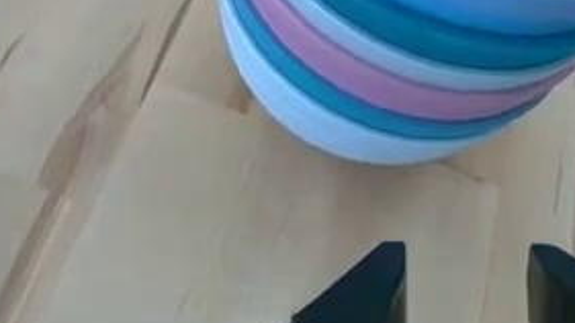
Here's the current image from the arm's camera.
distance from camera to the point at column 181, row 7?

344 mm

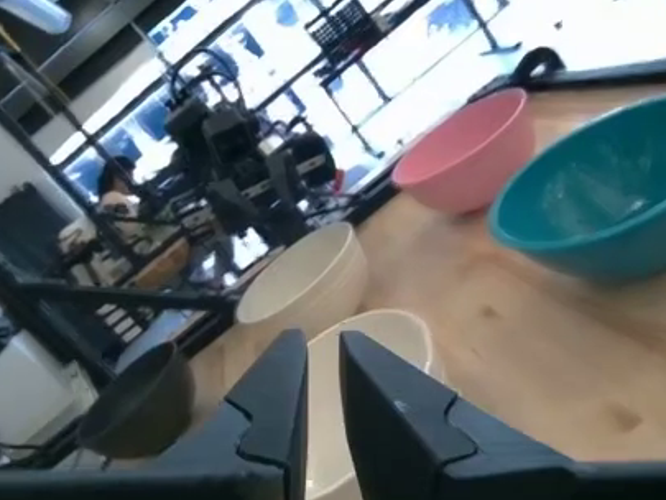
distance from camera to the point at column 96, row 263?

2005 mm

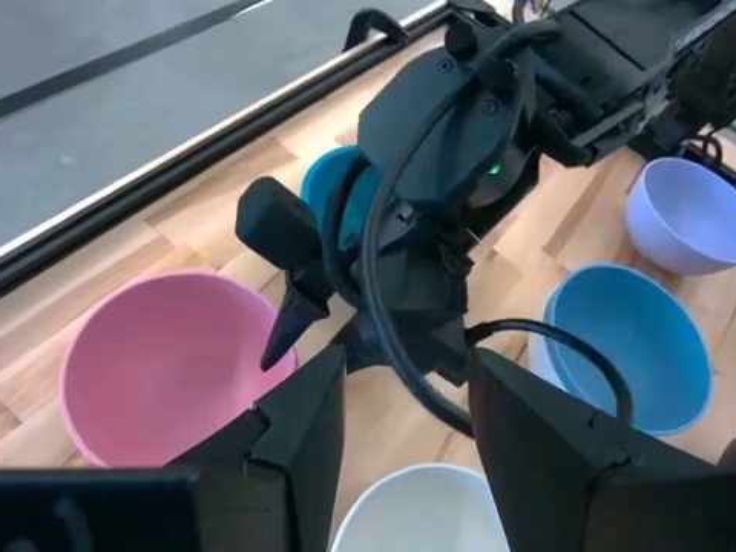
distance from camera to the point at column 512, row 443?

81 mm

